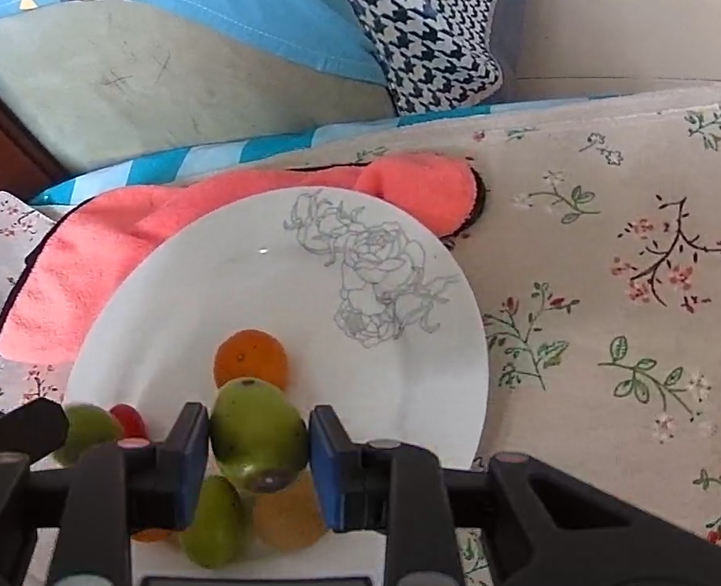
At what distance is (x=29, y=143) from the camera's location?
17.65 inches

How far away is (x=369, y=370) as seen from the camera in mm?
232

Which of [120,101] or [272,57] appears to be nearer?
[272,57]

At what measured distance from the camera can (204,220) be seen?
29.4 cm

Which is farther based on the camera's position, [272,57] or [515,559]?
[272,57]

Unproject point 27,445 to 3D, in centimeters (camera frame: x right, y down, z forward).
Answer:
(-9.4, 4.5, 14.5)

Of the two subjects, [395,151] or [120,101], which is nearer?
[395,151]

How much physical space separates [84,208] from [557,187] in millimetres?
283

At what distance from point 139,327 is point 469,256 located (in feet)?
0.539

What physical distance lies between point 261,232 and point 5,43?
0.280 m

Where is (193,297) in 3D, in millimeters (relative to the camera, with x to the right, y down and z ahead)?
(-82, 2, 281)

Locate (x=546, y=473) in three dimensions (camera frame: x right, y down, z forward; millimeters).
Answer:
(30, 28, 86)

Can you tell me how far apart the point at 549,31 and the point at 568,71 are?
112 mm

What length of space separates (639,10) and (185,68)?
0.795m

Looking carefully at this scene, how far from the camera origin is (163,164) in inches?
16.11

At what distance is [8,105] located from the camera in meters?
0.424

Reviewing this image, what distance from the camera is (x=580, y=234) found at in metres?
0.242

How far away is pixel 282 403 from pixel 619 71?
80.1 cm

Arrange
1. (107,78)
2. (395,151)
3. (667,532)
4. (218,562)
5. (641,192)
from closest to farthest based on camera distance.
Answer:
(667,532), (218,562), (641,192), (395,151), (107,78)

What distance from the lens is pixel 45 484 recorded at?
8.0 cm

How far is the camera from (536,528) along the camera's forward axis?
0.071 m

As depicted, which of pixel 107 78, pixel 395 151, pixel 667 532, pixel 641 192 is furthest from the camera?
pixel 107 78

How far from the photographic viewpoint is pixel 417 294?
0.769 ft
